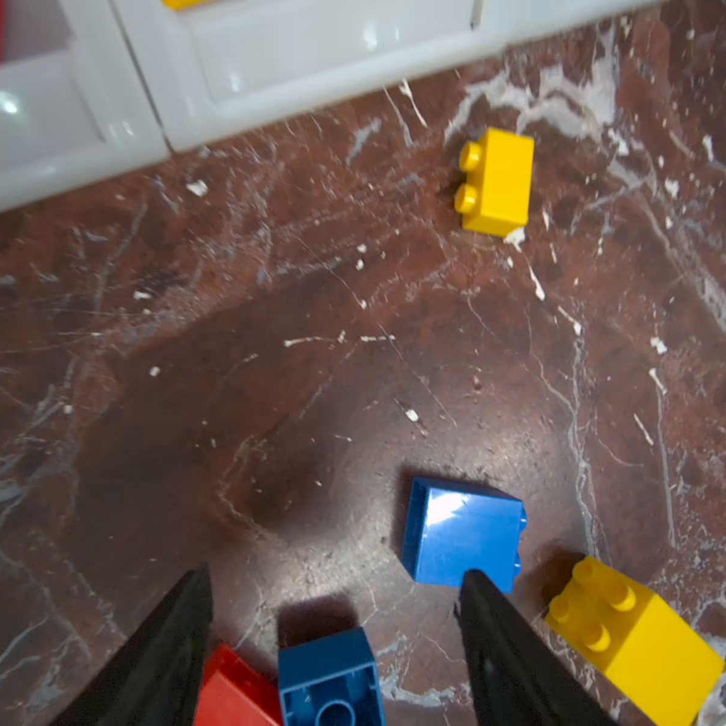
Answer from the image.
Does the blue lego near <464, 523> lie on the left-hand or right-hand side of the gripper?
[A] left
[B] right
[B]
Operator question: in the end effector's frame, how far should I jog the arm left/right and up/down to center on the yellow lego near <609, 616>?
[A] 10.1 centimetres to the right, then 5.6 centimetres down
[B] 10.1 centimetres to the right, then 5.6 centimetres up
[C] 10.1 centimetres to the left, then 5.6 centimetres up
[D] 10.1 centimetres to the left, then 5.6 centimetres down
[A]
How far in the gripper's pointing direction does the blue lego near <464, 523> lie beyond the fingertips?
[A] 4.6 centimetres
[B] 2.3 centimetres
[A]
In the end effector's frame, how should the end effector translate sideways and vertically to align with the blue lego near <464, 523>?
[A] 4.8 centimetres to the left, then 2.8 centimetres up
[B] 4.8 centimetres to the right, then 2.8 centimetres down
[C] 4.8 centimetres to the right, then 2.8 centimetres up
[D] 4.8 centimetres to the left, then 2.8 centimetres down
[B]
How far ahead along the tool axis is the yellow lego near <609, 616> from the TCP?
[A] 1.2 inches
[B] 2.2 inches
[A]
